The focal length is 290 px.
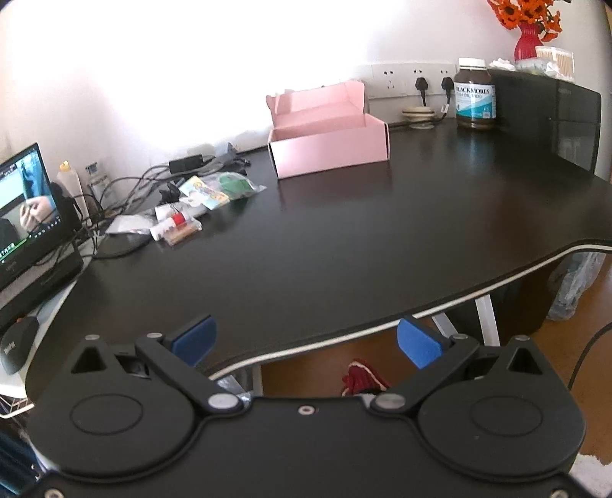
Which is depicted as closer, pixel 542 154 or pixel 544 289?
pixel 542 154

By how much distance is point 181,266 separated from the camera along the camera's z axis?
26.2 centimetres

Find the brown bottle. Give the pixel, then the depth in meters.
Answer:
(474,96), 0.467 meters

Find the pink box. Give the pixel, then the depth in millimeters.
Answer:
(329,149), 394 millimeters

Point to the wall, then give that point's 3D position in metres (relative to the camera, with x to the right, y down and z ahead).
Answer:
[191,77], at (-0.270, -0.400, 0.537)

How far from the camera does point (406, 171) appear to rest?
1.185 feet

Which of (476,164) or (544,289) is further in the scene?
(544,289)

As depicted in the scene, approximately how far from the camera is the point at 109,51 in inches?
17.47

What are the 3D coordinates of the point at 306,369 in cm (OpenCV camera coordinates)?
(-0.5, 43.2, 96.5)

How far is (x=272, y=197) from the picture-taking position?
0.362m

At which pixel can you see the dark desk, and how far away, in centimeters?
(344, 230), 26.2 centimeters

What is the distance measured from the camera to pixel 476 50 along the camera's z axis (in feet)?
1.845

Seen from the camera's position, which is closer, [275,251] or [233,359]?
[233,359]

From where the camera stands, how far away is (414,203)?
28.4 cm

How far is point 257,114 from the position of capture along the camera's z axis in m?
0.613

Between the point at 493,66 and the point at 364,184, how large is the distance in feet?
1.872

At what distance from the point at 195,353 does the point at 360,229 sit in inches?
7.40

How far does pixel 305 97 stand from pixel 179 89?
0.992 ft

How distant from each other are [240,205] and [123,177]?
19.43 inches

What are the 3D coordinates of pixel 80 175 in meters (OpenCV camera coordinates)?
(-0.633, -0.205, 0.587)

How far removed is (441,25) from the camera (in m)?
0.525
